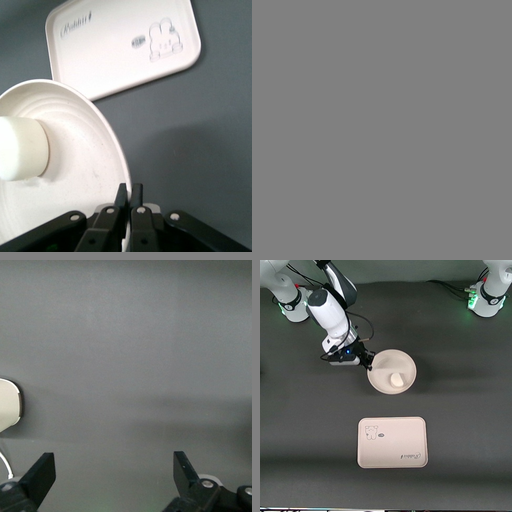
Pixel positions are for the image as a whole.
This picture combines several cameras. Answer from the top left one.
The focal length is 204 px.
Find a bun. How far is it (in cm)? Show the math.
Location: (17, 148)
Edges: (13, 116), (22, 179)
Size in pixels = sqrt((22 - 13)^2 + (179 - 116)^2) = 64 px
Physical size ≈ 5.7 cm
Depth = focal length * physical size / size in pixels = 204 * 5.7 / 64 = 18.2 cm
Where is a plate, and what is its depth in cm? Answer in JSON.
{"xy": [50, 168], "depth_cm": 20.2}
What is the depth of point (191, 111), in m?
0.32
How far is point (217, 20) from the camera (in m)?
0.32
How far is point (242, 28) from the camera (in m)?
0.30
